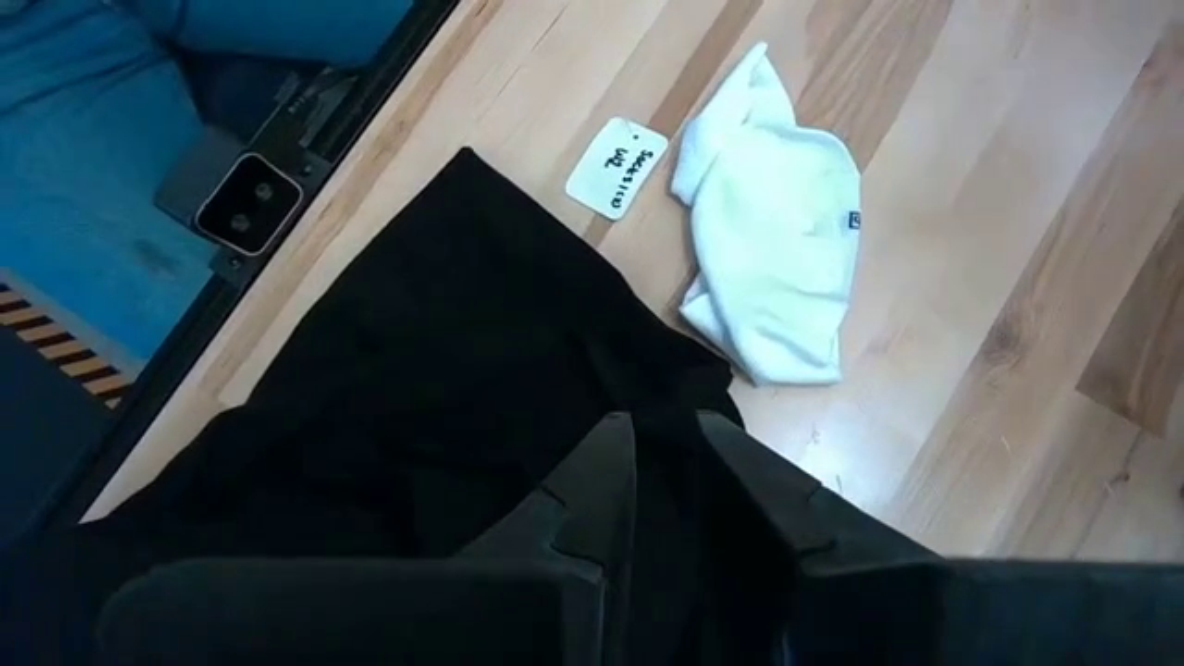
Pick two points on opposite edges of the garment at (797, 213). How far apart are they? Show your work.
Real size ≈ 7.9 cm
Edges: (692, 213), (859, 213)
Size in the image = 859 - 692 = 167 px
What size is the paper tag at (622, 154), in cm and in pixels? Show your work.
Real size ≈ 5.0 cm
Edges: (590, 206), (641, 125)
Size in the image = √((641 - 590)² + (206 - 125)²) = 96 px
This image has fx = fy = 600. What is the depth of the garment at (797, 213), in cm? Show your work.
Distance = focal length × real size / size in the image = 600 × 7.9 / 167 = 28.4 cm
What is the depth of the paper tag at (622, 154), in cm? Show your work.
Distance = focal length × real size / size in the image = 600 × 5.0 / 96 = 31.2 cm
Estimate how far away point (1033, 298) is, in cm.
27.2
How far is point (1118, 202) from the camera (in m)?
0.277
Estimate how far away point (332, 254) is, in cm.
30.0
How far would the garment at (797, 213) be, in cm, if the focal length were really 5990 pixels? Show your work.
Distance = focal length × real size / size in the image = 5990 × 7.9 / 167 = 283.4 cm
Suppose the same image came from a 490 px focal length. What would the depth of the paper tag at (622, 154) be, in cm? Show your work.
Distance = focal length × real size / size in the image = 490 × 5.0 / 96 = 25.5 cm
